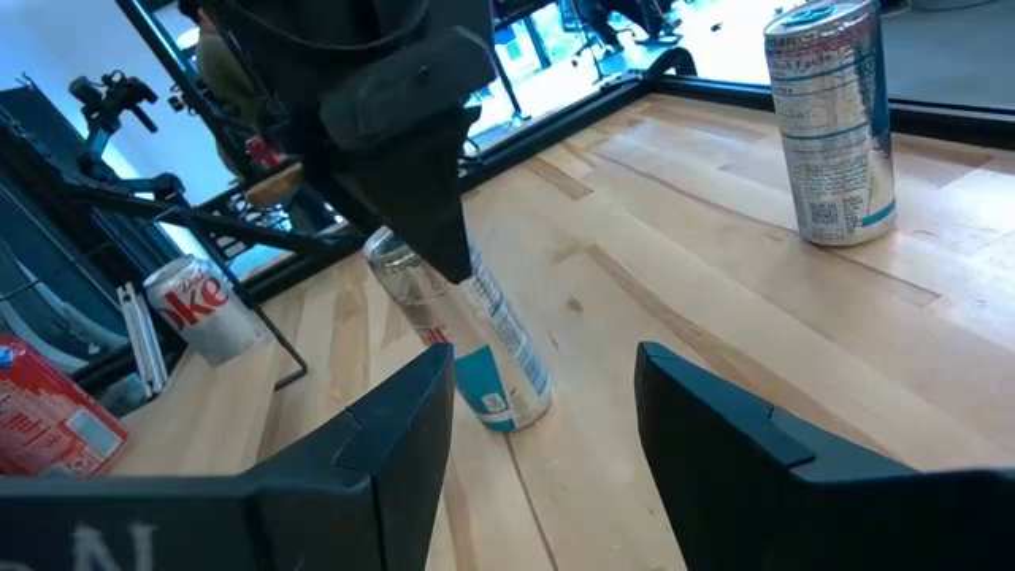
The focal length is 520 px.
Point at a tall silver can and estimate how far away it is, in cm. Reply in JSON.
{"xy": [187, 292], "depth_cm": 48.8}
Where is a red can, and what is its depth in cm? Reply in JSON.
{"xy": [61, 433], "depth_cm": 36.3}
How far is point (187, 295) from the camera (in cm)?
48.8
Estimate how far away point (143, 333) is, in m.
0.589
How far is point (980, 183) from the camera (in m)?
0.311
